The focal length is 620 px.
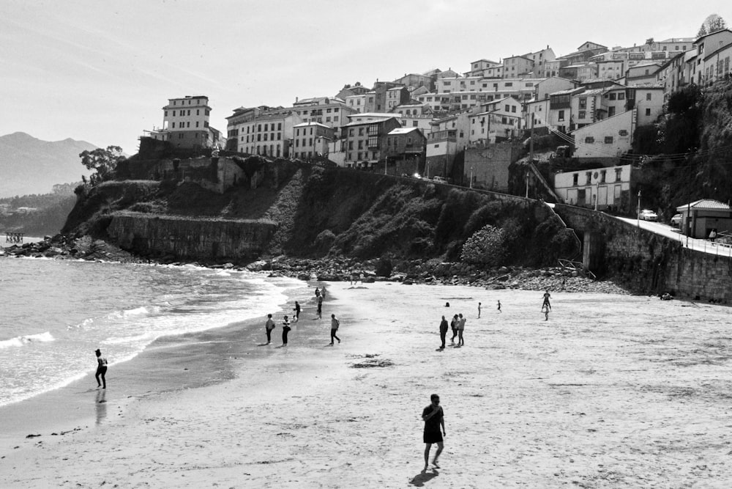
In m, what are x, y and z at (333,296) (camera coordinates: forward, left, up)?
(51.47, 2.71, -4.33)

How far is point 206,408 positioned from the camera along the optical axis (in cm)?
1770

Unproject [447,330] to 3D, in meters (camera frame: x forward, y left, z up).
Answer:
(29.20, -3.86, -4.05)

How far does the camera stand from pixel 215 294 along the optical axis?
53031mm

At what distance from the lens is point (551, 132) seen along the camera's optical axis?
247 feet

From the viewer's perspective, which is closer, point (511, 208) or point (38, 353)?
point (38, 353)

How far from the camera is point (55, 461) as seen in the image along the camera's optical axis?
13336 mm

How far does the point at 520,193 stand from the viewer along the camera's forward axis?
70.1m

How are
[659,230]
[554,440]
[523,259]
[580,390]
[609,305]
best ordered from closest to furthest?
1. [554,440]
2. [580,390]
3. [609,305]
4. [659,230]
5. [523,259]

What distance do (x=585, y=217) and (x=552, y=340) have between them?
30993 mm

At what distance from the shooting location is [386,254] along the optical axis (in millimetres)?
73188

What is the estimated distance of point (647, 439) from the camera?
1284 cm

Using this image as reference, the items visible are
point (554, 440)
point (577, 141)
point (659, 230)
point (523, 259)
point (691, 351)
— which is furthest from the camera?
point (577, 141)

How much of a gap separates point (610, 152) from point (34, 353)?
5984 centimetres

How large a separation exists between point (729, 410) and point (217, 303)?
36705 mm

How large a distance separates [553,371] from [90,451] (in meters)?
14.0

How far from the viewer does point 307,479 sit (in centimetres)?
1157

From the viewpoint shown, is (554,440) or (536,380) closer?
(554,440)

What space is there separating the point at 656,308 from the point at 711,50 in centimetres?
3903

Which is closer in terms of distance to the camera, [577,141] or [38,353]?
[38,353]

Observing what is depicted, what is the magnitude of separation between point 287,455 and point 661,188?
174 ft

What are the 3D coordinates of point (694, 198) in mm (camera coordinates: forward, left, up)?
(51156, -27177, 3817)

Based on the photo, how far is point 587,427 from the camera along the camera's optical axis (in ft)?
45.6
